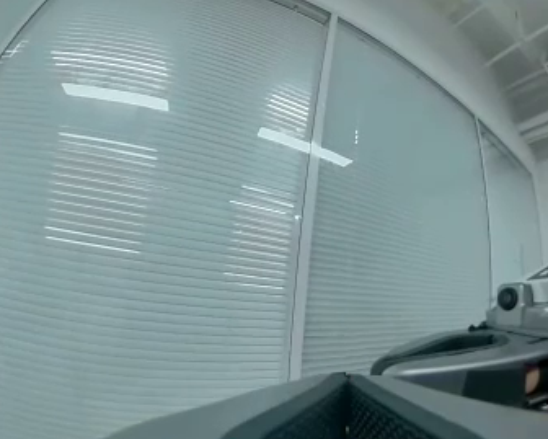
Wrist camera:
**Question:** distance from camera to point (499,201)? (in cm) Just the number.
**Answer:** 119.3

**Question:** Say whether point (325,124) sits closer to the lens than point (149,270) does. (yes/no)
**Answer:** no

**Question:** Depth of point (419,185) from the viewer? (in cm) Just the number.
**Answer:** 95.7

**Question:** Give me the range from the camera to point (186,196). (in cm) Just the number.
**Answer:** 68.3

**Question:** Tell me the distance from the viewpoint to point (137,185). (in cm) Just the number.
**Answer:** 65.2

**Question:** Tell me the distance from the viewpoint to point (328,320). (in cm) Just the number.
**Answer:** 70.0

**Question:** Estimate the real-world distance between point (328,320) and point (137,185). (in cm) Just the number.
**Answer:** 65.9

